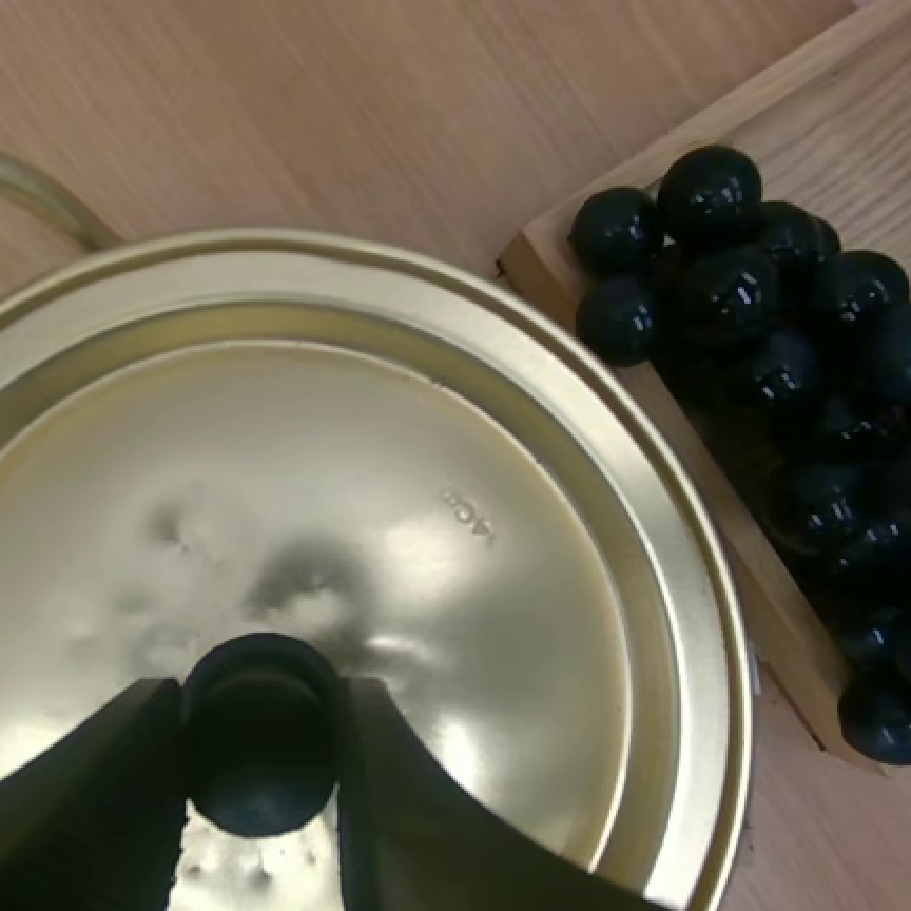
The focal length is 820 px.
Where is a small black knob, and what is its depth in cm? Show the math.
Location: (260, 739)
Endpoints: (260, 633), (260, 838)
Span in pixels = 838 - 633 = 205 px
Actual span ≈ 3.1 cm
Distance from the camera = focal length · actual span / span in pixels = 820 · 3.1 / 205 = 12.4 cm
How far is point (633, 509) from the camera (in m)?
0.147
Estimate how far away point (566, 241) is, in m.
0.197
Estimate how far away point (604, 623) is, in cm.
14.9
